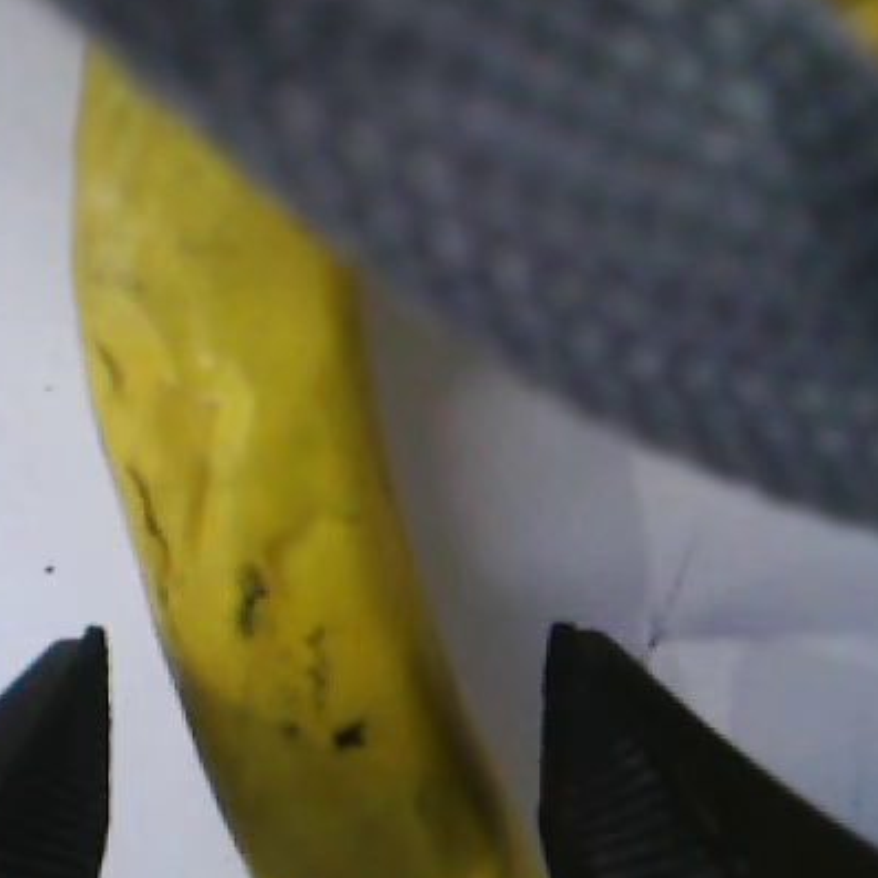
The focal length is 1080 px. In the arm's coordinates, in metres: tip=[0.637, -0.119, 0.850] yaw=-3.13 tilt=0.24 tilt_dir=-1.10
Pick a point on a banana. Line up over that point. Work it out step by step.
Banana: pixel (281, 651)
Where the gripper would land: (319, 702)
Gap right in the picture ≈ -0.003 m
Gap up in the picture ≈ 0.010 m
Picture right, in the arm's axes = (cos(yaw), sin(yaw)) = (cos(-3.13), sin(-3.13)) = (-1.000, -0.012)
Picture up, in the arm's axes = (-sin(yaw), cos(yaw)) = (0.012, -1.000)
Move = gap right × picture right + gap up × picture up = -0.003 × (-1.000, -0.012) + 0.010 × (0.012, -1.000) = (0.003, -0.010) m
New position = tip + move = (0.637, -0.119) + (0.003, -0.010) = (0.640, -0.129) m
Length of the move = √(0.003² + (-0.010)²) = 0.010 m
Lined up to begin with (within 0.02 m)? 0.010 < 0.02, so yes
